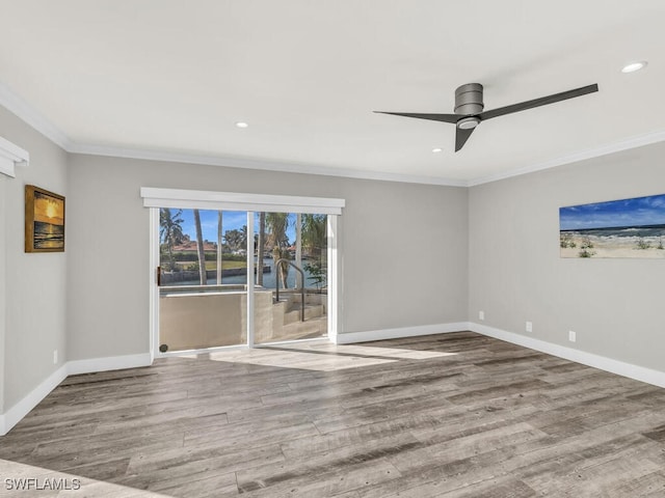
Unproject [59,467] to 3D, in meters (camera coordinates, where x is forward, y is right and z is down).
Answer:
(2.21, -1.70, 1.37)

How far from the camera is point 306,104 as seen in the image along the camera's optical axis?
2.73 meters

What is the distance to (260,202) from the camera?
14.9 feet

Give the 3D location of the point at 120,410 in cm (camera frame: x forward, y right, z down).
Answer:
(298, -179, 136)

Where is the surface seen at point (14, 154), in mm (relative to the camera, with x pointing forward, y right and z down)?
(2566, -2310, -689)

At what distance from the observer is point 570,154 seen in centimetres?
414

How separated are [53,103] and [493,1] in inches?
122

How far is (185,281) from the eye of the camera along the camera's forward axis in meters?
4.45

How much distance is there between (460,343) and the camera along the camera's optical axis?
16.3 feet

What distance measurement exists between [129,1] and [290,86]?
3.42 feet

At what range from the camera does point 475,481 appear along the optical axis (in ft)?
6.81

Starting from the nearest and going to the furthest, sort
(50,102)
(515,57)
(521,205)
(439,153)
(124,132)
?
(515,57) < (50,102) < (124,132) < (439,153) < (521,205)

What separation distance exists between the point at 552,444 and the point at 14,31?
407cm

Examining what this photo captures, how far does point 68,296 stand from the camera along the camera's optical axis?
373 cm

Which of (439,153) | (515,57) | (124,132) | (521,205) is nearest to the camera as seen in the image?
(515,57)

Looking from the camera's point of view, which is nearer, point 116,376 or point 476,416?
point 476,416

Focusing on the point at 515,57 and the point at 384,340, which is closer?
the point at 515,57

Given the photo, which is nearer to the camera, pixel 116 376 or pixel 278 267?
pixel 116 376

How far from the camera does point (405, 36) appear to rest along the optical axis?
186 cm

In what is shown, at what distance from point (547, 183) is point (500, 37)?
3.24m

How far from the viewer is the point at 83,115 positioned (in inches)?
118

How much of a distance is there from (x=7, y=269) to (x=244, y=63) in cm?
228

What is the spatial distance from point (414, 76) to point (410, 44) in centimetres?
37
